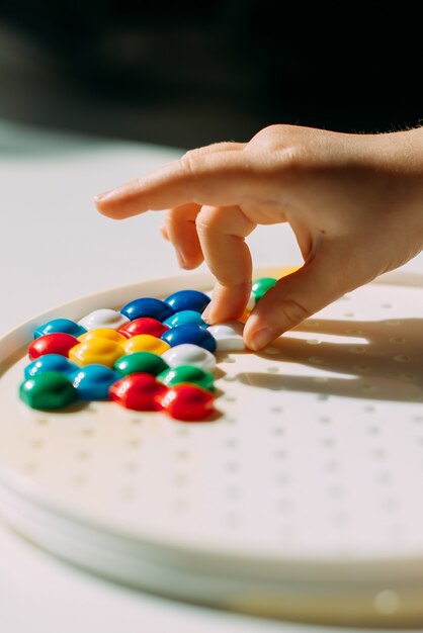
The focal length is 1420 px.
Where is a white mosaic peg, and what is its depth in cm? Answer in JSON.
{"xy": [189, 356], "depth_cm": 46.1}
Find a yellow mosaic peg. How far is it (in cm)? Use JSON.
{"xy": [96, 352], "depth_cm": 46.6}
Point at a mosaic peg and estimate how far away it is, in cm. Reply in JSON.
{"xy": [139, 392], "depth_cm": 44.0}
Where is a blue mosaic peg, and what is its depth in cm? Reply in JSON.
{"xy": [60, 328], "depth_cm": 48.9}
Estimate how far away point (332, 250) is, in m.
0.46
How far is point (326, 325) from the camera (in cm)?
50.1
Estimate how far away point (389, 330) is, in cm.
49.6
